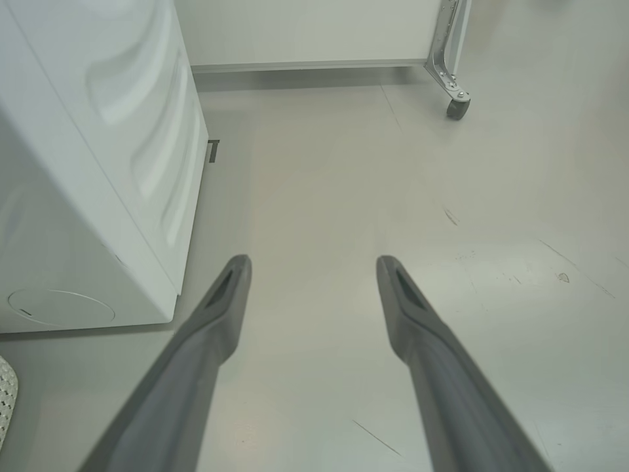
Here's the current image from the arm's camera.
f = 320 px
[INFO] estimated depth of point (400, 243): 58 centimetres.
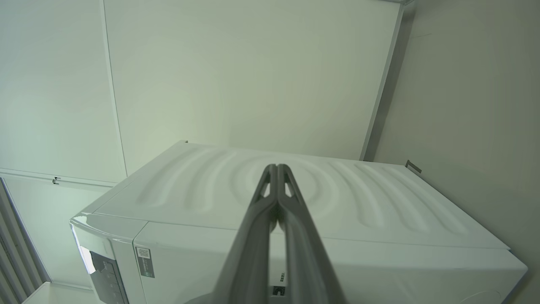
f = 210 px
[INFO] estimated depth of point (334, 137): 96 centimetres.
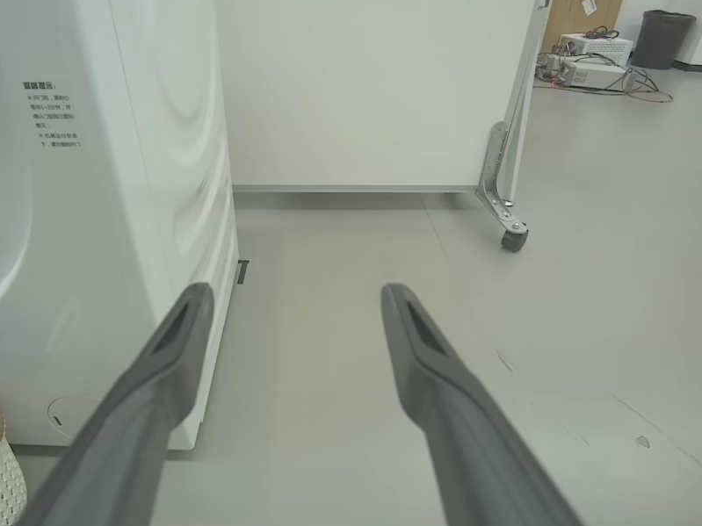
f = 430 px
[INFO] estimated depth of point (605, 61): 258 centimetres.
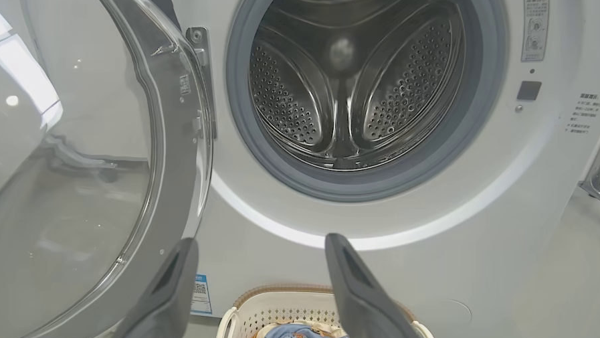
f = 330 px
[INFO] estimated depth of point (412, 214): 51 centimetres.
